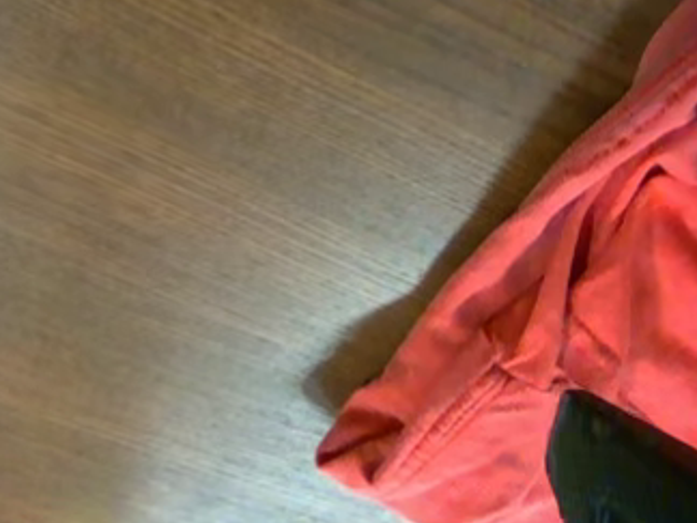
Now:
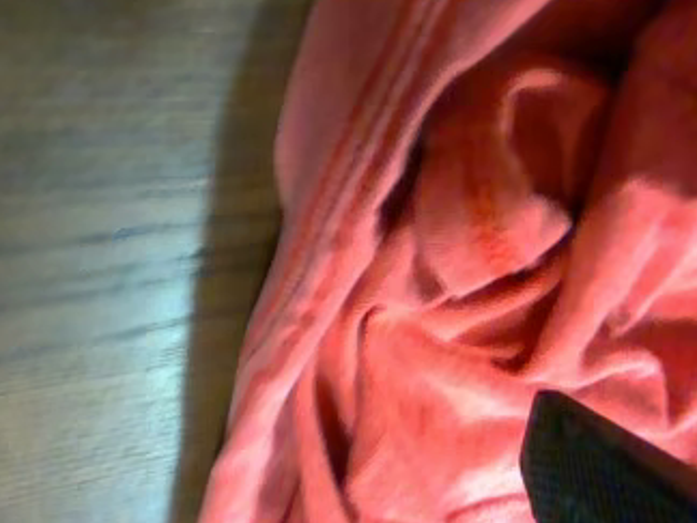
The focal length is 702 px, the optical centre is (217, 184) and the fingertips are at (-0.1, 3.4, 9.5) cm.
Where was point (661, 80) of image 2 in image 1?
out of view
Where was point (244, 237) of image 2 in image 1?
[600, 89]
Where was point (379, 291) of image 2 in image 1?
[676, 151]
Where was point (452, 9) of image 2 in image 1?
out of view
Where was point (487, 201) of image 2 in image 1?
out of view
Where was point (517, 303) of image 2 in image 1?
out of view
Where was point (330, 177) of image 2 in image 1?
[686, 58]
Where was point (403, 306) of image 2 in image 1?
[684, 174]
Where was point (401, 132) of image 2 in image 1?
out of view
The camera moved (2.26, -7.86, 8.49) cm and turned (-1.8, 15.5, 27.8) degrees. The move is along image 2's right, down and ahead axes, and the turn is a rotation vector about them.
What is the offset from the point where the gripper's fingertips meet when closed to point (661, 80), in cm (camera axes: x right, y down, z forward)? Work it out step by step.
In image 1: out of view, so can't triangulate
Depth ≈ 12.2 cm
Right of the camera = (x − centre x) × depth ÷ focal length = (661 − 217) × 12.2 ÷ 702 = 7.7 cm
Down from the camera = (y − centre y) × depth ÷ focal length = (80 − 184) × 12.2 ÷ 702 = -1.8 cm
From the fingertips = (right, down, depth) − fingertips = (7.7, -1.8, 12.2) − (-0.1, 3.4, 9.5) = (7.8, -5.2, 2.7) cm
Is that point where the fingertips would close? no
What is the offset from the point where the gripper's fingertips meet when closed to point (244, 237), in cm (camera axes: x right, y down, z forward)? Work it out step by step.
In image 1: (600, 89)
Lens distortion: small
Without the rotation = (600, 89) rotated by (1.8, -15.5, -27.8) degrees = (306, -35)
Parallax in y = -35 − 237 = -272 px
Pixels from centre = -35 − 184 = -219 px
Depth = (focal length × move down − pixels from centre × move ahead) ÷ parallax = (702 × (-7.86) − (-219) × 8.49) ÷ (-272) = (-5517.72 − (-1859.31)) ÷ (-272) = -3658.41 ÷ (-272) = 13.5 cm
Right of the camera = (x − centre x) × depth ÷ focal length = (244 − 217) × 13.5 ÷ 702 = 0.5 cm
Down from the camera = (y − centre y) × depth ÷ focal length = (237 − 184) × 13.5 ÷ 702 = 1.0 cm
From the fingertips = (right, down, depth) − fingertips = (0.5, 1.0, 13.5) − (-0.1, 3.4, 9.5) = (0.6, -2.4, 4.0) cm
Is that point where the fingertips would close? no
